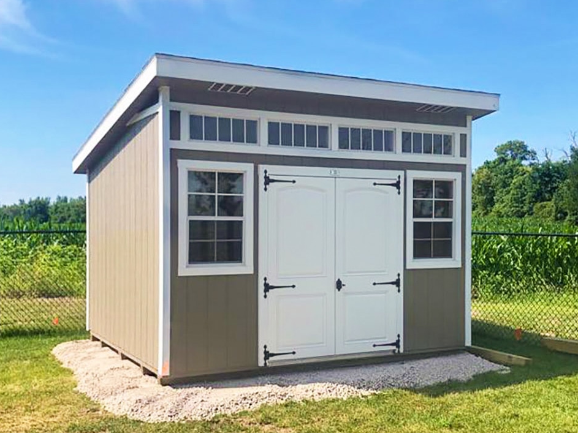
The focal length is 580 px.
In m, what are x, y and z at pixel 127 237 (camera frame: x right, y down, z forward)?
(-1.82, 0.23, 6.52)

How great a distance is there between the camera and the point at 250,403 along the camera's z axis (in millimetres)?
4908

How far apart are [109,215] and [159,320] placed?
7.91 feet

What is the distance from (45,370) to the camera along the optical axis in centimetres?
621

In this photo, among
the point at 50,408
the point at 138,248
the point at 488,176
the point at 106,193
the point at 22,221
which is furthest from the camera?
the point at 488,176

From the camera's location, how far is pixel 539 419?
4.54 meters

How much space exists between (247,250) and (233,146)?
3.40 feet

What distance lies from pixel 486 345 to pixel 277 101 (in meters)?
4.12

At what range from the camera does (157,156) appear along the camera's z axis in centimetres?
549

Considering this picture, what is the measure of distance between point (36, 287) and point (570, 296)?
36.0ft

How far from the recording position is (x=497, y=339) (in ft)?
25.5

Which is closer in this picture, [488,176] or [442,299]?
[442,299]

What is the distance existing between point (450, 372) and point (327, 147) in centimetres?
266

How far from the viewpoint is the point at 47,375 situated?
6.03 meters

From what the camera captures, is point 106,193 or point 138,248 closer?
point 138,248

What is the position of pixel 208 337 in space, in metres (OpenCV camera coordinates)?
(-0.77, 1.17, 5.56)

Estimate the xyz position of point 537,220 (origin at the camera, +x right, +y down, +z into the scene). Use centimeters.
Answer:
(1319, 23, 3071)

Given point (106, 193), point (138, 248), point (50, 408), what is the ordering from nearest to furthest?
point (50, 408) < point (138, 248) < point (106, 193)

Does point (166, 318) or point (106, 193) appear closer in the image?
point (166, 318)

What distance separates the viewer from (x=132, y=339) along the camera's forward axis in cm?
629

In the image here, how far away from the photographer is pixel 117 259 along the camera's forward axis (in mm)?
6929

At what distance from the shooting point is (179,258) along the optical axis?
5.42m

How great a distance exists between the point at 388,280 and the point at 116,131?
11.7 feet
